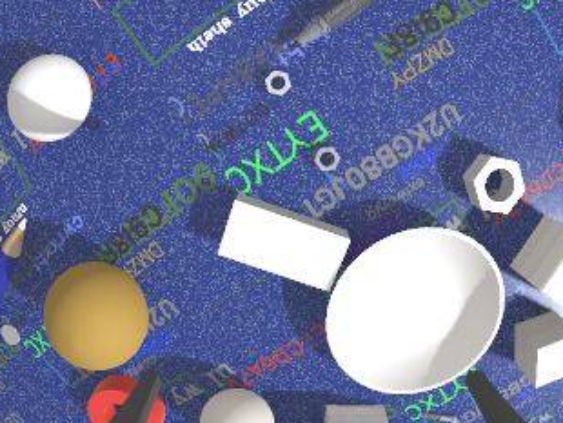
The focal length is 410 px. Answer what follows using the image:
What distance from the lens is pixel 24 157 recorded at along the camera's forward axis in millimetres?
240

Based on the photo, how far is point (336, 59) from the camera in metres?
0.223

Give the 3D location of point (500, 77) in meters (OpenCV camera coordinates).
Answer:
(0.133, -0.086, 0.221)

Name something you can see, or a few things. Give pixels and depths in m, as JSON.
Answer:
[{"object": "bowl", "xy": [414, 311], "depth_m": 0.254}, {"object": "nut", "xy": [333, 164], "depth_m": 0.231}, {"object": "block", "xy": [284, 242], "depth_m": 0.230}, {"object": "cube", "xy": [562, 265], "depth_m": 0.203}, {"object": "ball", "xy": [95, 316], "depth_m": 0.199}]

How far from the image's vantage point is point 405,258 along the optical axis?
0.245 m

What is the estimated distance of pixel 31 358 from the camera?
0.278 meters

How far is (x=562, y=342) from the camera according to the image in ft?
0.735

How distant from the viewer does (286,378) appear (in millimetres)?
273

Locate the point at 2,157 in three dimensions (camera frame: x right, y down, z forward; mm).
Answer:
(-193, -42, 240)

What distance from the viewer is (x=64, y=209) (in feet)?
0.813

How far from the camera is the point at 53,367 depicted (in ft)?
0.915
